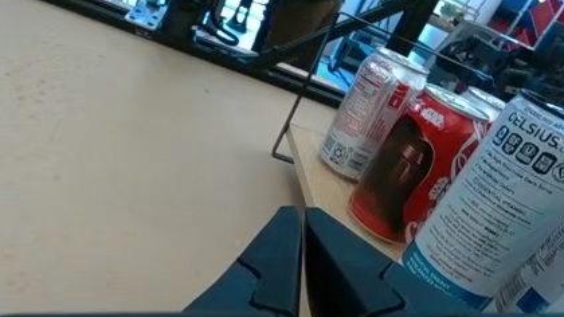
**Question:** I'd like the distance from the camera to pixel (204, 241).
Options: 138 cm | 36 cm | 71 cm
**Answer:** 36 cm

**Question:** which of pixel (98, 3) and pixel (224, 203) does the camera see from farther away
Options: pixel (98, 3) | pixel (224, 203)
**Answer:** pixel (98, 3)

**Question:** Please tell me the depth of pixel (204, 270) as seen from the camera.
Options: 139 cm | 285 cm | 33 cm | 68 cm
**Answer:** 33 cm

